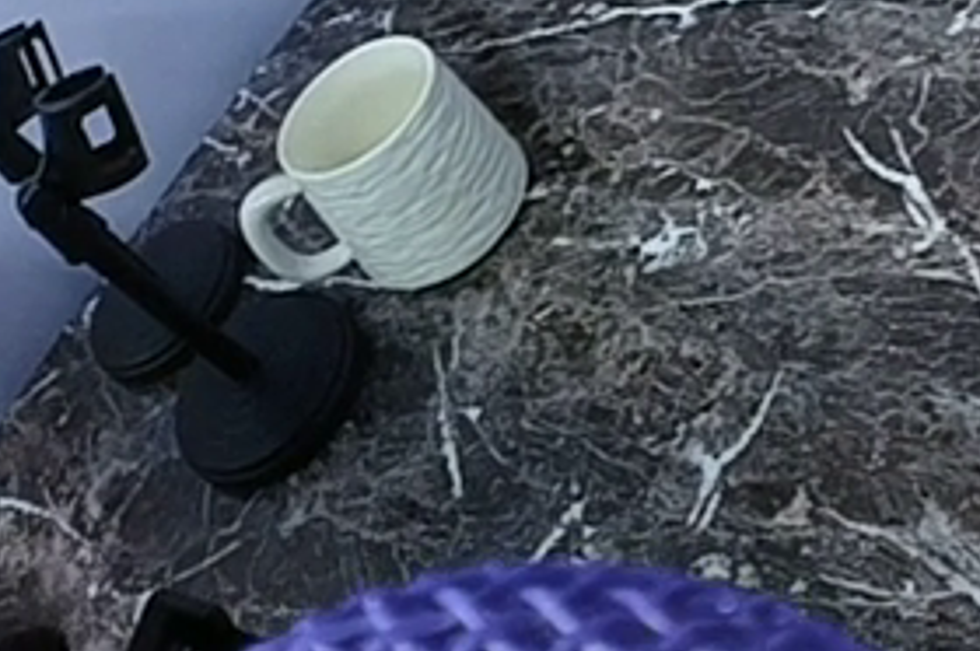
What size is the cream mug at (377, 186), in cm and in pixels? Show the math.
Actual size ≈ 11.8 cm
Edge pixels: (295, 104), (461, 270)
Apparent size = √((461 − 295)² + (270 − 104)²) = 235 px
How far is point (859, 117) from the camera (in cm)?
52.7
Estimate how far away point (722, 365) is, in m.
0.472
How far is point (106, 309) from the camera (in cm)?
67.2
